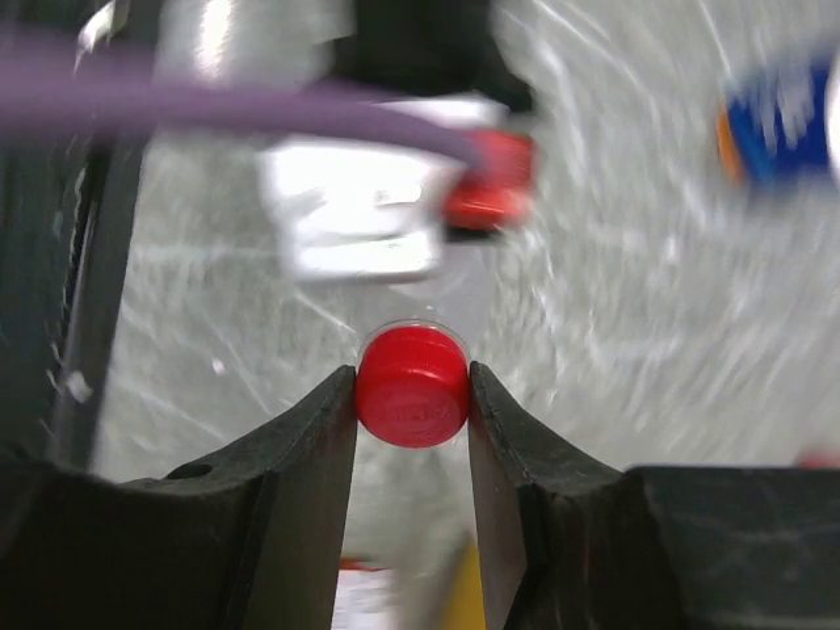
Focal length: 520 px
How far to the left or right of where the gripper is pointing is the red plastic cap near [412, 383] in metres? Return JSON. Count right as positive. Answer: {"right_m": 0.001}
Please tell me the depth of the red plastic cap near [412, 383] as seen from the camera. [metres] Return JSON. Answer: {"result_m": 0.136}
